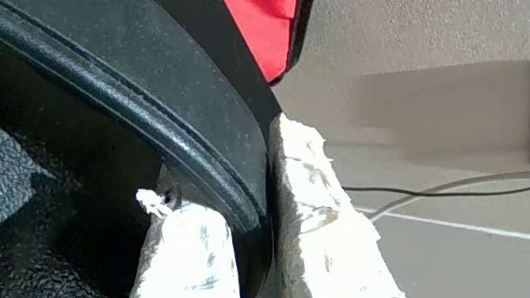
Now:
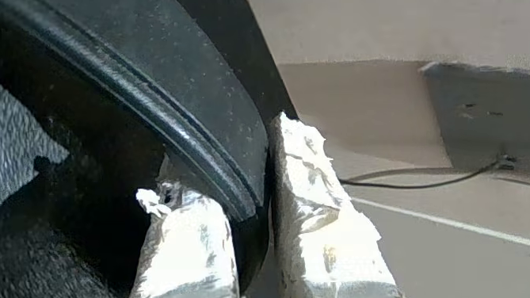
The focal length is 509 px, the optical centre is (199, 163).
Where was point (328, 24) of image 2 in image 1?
[447, 25]
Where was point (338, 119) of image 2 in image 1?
[422, 128]
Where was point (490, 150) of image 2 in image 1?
out of view
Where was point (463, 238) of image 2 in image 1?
[523, 249]
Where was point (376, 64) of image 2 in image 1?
[488, 65]
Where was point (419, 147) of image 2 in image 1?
[505, 153]
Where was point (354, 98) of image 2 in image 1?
[448, 104]
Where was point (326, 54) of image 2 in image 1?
[434, 58]
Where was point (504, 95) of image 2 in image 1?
out of view
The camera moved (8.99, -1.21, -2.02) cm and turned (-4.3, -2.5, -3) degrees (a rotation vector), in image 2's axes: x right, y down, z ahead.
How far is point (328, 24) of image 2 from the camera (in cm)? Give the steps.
Same point in image 1: (447, 25)
Lens distortion: small
Without the rotation = (447, 25) rotated by (4.3, 2.5, 3) degrees = (490, -6)
Parallax in x = 490 - 328 = 162 px
Pixels from centre = 490 - 199 = 291 px
Depth = (focal length * move right - pixels from centre * move ahead) / parallax = (509 * 8.99 - 291 * (-2.02)) / 162 = (4575.91 - (-587.82)) / 162 = 5163.73 / 162 = 31.9 cm
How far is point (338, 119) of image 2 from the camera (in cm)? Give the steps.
Same point in image 1: (422, 128)
Lens distortion: small
Without the rotation = (422, 128) rotated by (4.3, 2.5, 3) degrees = (453, 101)
Parallax in x = 453 - 338 = 115 px
Pixels from centre = 453 - 199 = 254 px
Depth = (focal length * move right - pixels from centre * move ahead) / parallax = (509 * 8.99 - 254 * (-2.02)) / 115 = (4575.91 - (-513.08)) / 115 = 5088.99 / 115 = 44.3 cm
